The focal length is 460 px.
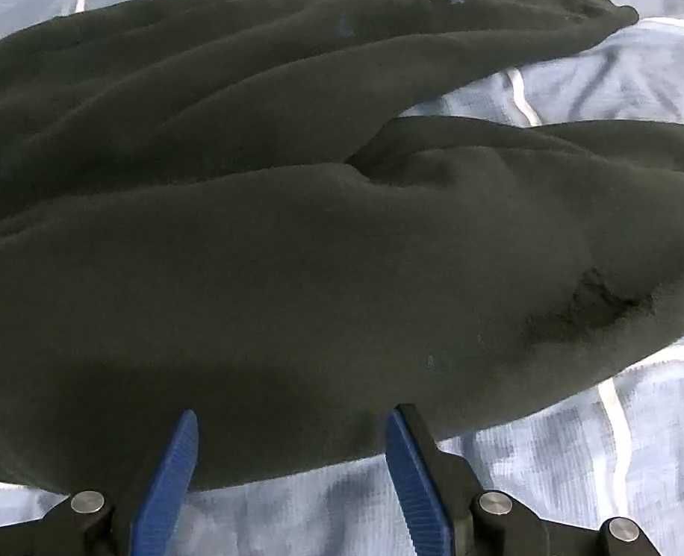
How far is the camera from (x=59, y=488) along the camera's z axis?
13.5cm

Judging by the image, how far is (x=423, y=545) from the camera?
0.080 m

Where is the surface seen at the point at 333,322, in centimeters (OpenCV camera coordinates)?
(-0.3, 1.6, 16.5)

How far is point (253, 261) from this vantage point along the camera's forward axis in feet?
0.562

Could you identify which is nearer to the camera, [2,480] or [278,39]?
[2,480]

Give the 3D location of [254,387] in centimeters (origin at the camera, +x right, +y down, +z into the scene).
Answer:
(-3.0, 3.8, 15.3)

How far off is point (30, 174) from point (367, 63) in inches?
7.20

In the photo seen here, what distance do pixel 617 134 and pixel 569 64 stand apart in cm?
8.7

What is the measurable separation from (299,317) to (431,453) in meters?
0.083

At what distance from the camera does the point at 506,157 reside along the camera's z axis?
21.0 centimetres

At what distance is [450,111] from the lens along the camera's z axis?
0.250 m

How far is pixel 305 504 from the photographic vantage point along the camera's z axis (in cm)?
16.4

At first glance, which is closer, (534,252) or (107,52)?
(534,252)

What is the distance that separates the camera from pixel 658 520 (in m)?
0.157

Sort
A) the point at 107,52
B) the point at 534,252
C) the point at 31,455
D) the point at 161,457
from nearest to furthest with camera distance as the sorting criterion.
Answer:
1. the point at 161,457
2. the point at 31,455
3. the point at 534,252
4. the point at 107,52

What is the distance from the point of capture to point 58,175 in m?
0.188

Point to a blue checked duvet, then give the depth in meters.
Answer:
[660,448], 0.170 meters

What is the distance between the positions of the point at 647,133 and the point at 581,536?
25.7cm
